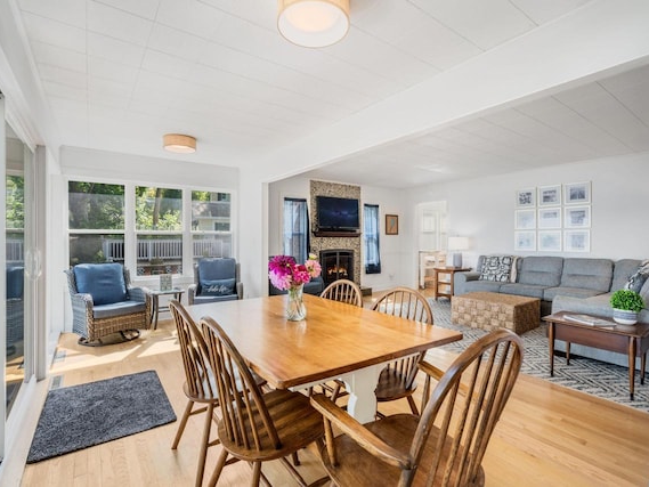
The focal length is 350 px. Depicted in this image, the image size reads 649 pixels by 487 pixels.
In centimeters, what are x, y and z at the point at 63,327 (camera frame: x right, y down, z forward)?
(-334, 108, 440)

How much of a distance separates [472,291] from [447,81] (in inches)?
166

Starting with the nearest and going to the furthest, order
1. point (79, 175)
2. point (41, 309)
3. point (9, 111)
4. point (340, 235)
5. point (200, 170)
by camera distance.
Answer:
1. point (9, 111)
2. point (41, 309)
3. point (79, 175)
4. point (200, 170)
5. point (340, 235)

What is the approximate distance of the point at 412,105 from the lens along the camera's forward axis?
2714mm

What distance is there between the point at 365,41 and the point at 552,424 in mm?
2712

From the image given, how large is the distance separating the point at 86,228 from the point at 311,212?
3581 mm

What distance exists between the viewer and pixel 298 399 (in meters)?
1.60

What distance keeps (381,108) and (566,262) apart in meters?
4.31

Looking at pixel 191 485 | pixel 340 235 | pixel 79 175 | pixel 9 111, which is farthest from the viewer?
pixel 340 235

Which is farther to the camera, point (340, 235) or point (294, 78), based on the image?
point (340, 235)

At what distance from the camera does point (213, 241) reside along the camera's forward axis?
5647 millimetres

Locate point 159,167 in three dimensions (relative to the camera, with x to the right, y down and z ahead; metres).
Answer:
(-2.45, -1.13, 5.11)

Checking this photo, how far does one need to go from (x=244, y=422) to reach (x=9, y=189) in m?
2.09

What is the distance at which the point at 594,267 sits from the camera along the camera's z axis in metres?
5.10

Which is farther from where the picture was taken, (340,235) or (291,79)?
(340,235)

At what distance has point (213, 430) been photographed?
7.13 feet

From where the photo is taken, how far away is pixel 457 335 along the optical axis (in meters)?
1.66

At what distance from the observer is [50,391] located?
8.86ft

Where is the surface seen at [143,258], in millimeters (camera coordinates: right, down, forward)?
(-2630, 214, 4994)

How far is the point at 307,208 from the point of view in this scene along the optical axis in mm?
6533

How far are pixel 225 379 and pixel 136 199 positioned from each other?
448 cm

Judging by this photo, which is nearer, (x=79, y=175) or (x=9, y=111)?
(x=9, y=111)

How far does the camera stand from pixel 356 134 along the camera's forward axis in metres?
3.27
